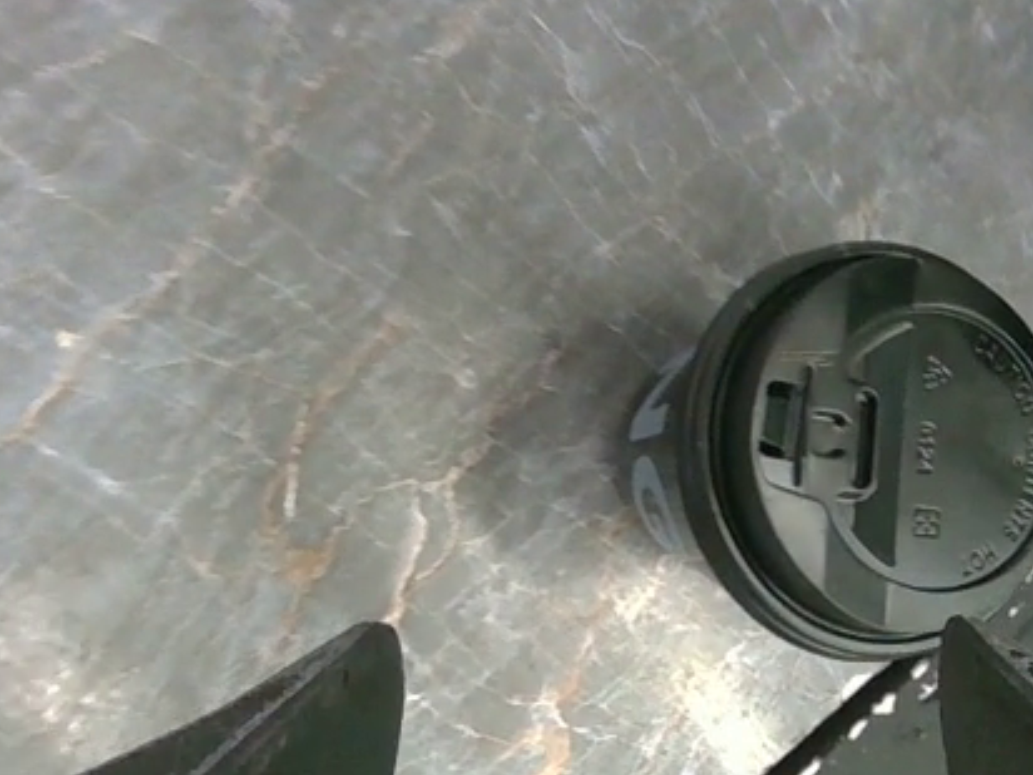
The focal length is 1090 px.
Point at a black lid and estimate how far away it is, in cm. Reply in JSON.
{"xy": [886, 460], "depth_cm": 22.5}
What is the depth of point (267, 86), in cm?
27.1
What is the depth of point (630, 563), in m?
0.315
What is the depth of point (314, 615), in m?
0.282
